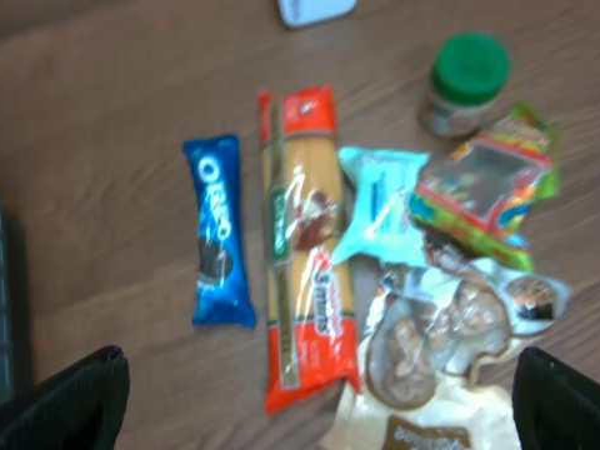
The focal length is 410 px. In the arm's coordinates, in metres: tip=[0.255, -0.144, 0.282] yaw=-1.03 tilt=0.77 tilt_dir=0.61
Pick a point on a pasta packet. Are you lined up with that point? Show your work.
Pasta packet: pixel (479, 191)
Spot straight below the gripper: (331, 359)
Gap right in the picture ≈ 0.131 m
Gap up in the picture ≈ 0.142 m
Picture right, in the arm's axes = (cos(yaw), sin(yaw)) = (cos(-1.03), sin(-1.03)) = (0.515, -0.857)
Picture up, in the arm's axes = (-sin(yaw), cos(yaw)) = (0.857, 0.515)
Move = gap right × picture right + gap up × picture up = 0.131 × (0.515, -0.857) + 0.142 × (0.857, 0.515) = (0.189, -0.039) m
Goal = tip + move = (0.255, -0.144) + (0.189, -0.039) = (0.444, -0.183) m
Length of the move = √(0.189² + (-0.039)²) = 0.193 m
Lined up (within 0.02 m)? 0.193 ≥ 0.02, so no
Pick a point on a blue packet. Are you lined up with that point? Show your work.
Blue packet: pixel (211, 154)
Spot straight below the gripper: (331, 359)
Gap right in the picture ≈ -0.119 m
Gap up in the picture ≈ 0.192 m
Picture right, in the arm's axes = (cos(yaw), sin(yaw)) = (cos(-1.03), sin(-1.03)) = (0.515, -0.857)
Picture up, in the arm's axes = (-sin(yaw), cos(yaw)) = (0.857, 0.515)
Move = gap right × picture right + gap up × picture up = -0.119 × (0.515, -0.857) + 0.192 × (0.857, 0.515) = (0.103, 0.201) m
Goal = tip + move = (0.255, -0.144) + (0.103, 0.201) = (0.358, 0.057) m
Length of the move = √(0.103² + 0.201²) = 0.226 m
Lined up (within 0.02 m)? 0.226 ≥ 0.02, so no
